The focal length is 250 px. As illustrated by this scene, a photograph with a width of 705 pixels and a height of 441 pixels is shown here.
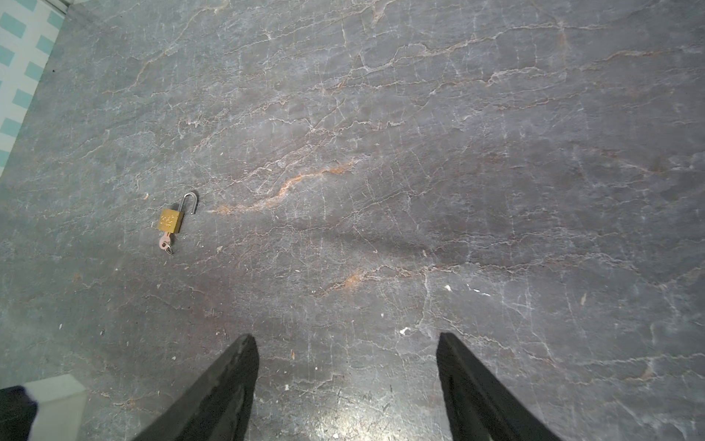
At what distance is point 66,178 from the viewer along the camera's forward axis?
36.9 cm

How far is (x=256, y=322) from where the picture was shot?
23.9 centimetres

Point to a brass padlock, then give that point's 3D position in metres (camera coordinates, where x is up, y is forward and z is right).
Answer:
(170, 220), at (0.001, 0.280, -0.209)

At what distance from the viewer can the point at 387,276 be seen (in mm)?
213

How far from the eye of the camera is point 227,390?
75 mm

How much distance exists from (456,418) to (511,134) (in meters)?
0.20

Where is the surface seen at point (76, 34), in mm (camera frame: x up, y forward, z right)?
(332, 447, -527)

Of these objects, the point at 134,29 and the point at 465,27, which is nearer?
the point at 465,27

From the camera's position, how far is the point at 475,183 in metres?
0.21

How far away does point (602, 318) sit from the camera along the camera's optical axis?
0.17m

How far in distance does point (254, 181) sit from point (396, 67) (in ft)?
0.61

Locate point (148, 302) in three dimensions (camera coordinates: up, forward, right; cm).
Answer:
(-8.7, 28.0, -23.2)

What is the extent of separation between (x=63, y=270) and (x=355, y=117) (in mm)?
437

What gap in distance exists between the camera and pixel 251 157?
27.6 centimetres

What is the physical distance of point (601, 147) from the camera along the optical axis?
0.19 m

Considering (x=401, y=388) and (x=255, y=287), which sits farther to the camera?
(x=255, y=287)

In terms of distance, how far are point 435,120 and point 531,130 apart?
75 millimetres

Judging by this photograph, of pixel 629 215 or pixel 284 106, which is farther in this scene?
pixel 284 106
